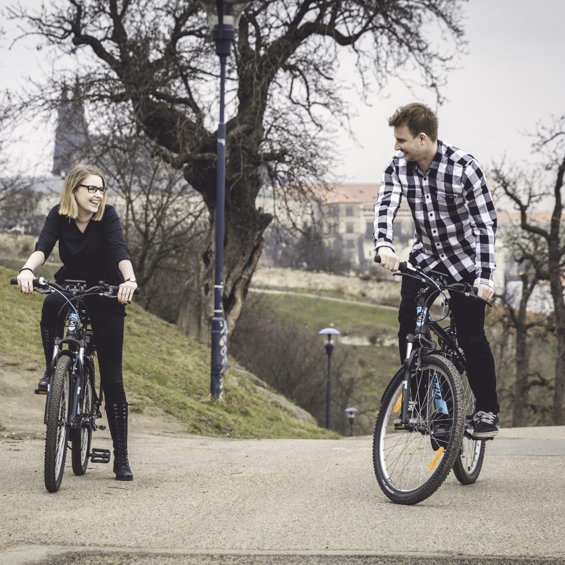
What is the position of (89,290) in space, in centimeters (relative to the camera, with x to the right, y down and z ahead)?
(-107, 5, 472)

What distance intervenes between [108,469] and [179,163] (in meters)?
11.4

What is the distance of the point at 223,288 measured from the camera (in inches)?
704

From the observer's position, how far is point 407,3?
1812 centimetres

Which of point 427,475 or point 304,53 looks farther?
point 304,53

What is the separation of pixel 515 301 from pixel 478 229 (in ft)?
97.4

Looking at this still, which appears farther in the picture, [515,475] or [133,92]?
[133,92]

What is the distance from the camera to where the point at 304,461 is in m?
6.28

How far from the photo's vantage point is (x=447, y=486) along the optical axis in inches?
195

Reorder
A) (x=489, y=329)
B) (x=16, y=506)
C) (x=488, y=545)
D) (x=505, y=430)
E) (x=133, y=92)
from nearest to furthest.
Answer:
(x=488, y=545)
(x=16, y=506)
(x=505, y=430)
(x=133, y=92)
(x=489, y=329)

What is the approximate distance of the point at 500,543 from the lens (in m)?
3.41

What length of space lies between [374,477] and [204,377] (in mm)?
8099

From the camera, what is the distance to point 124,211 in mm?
30156

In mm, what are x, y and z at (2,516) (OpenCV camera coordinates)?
(-1283, 1073, 3895)

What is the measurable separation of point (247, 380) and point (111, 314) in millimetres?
10030

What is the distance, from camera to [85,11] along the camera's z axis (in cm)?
1714

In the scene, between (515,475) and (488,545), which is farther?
(515,475)

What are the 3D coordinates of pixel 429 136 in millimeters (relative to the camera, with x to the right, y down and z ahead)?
(783, -775, 4527)

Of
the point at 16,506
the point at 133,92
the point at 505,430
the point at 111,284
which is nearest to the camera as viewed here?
the point at 16,506

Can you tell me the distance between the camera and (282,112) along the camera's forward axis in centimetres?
1683

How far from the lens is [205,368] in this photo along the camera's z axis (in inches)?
556

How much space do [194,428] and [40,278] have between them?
17.8ft

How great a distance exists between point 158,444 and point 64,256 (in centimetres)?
285
